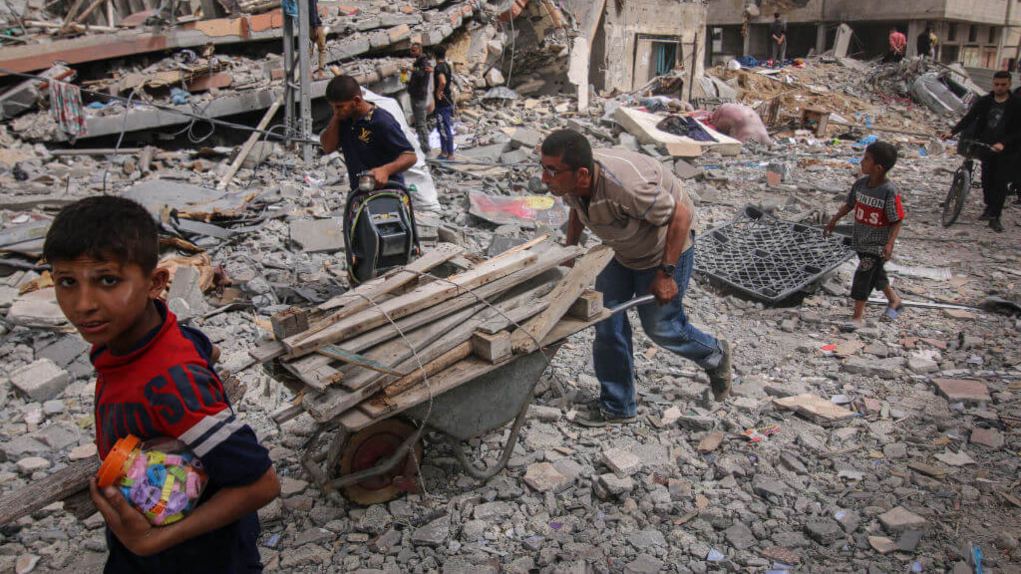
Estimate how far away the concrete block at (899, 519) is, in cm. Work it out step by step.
Opposite edges: (882, 525), (923, 517)
Actual size ≈ 18.9 cm
Size in the image = sqrt((923 - 882)^2 + (525 - 517)^2) = 42 px
Focal length ≈ 610 px
Distance = focal length * actual size / size in the image = 610 * 18.9 / 42 = 274.5 cm
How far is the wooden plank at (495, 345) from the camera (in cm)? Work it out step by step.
Opposite edges: (472, 345), (511, 345)
Actual size ≈ 15.8 cm
Size in the image = 511 - 472 = 39 px
Distance = focal length * actual size / size in the image = 610 * 15.8 / 39 = 247.1 cm
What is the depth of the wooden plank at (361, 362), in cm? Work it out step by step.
Opposite edges: (320, 347), (404, 375)
Actual size ≈ 32.7 cm
Size in the image = sqrt((404 - 320)^2 + (375 - 347)^2) = 89 px
Distance = focal length * actual size / size in the image = 610 * 32.7 / 89 = 224.1 cm
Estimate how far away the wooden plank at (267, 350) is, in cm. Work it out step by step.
Opposite edges: (252, 358), (283, 344)
Actual size ≈ 13.3 cm
Size in the image = sqrt((283 - 252)^2 + (358 - 344)^2) = 34 px
Distance = focal length * actual size / size in the image = 610 * 13.3 / 34 = 238.6 cm
